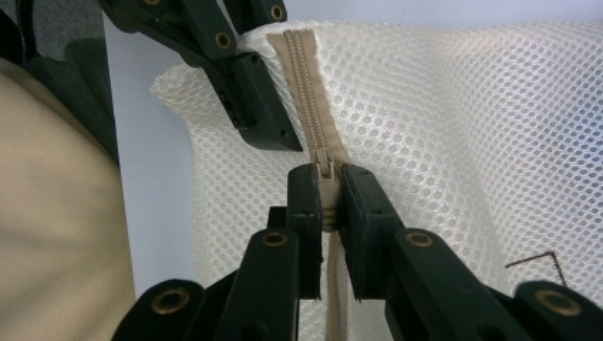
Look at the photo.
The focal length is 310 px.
How far from the camera would you say the surface at x=595, y=225 is in centimetres?
Answer:
Approximately 16.1 cm
What depth does the camera see the surface at x=184, y=74 at in centimetres?
Answer:
Approximately 14.2 cm
Locate a beige zipper with one point.
Answer:
x=303, y=78
